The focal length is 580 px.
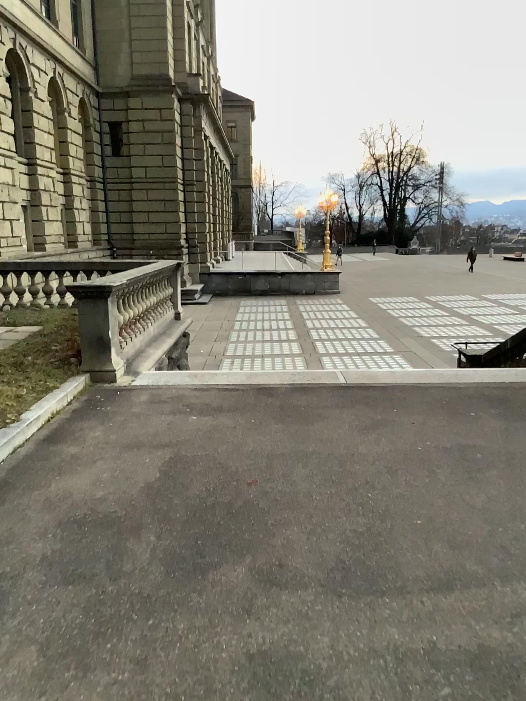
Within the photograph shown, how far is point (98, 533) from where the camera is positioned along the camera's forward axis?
311 centimetres

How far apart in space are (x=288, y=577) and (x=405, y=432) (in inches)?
88.2

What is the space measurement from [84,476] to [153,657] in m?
1.83

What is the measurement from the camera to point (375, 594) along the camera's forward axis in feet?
8.51

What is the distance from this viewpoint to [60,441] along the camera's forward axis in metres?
4.43

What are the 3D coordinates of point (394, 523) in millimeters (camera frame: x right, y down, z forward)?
(735, 999, 3221)

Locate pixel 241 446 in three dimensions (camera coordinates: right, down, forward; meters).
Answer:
(-0.16, 0.78, 4.38)

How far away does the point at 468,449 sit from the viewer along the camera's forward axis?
169 inches

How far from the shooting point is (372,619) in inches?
95.7

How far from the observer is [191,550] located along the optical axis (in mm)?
2938

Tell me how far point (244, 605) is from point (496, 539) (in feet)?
4.62

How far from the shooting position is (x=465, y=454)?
418cm

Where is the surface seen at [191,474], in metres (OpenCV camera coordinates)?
(-0.47, 0.88, 3.89)

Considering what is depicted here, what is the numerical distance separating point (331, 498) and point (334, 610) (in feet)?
3.51

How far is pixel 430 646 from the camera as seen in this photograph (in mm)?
2271

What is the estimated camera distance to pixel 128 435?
4578 mm

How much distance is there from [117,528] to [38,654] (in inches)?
38.4

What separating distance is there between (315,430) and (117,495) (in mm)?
1786
